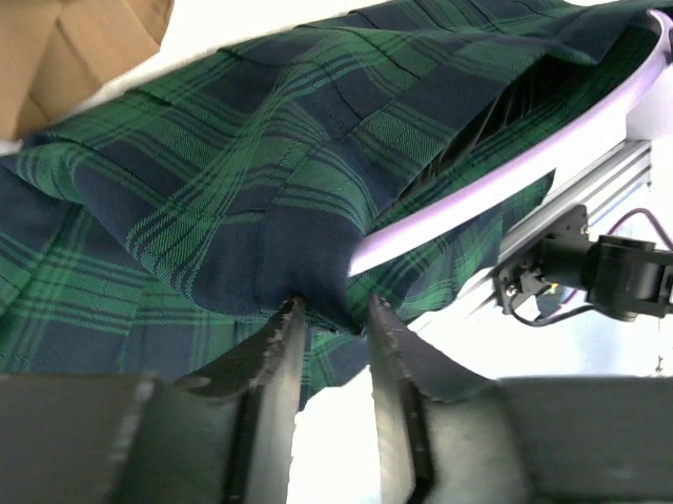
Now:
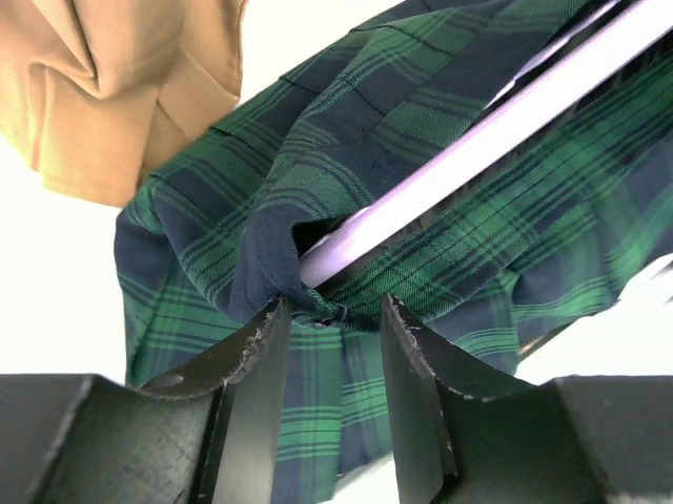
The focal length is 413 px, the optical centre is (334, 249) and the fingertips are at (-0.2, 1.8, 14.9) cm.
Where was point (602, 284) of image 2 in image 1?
[448, 285]
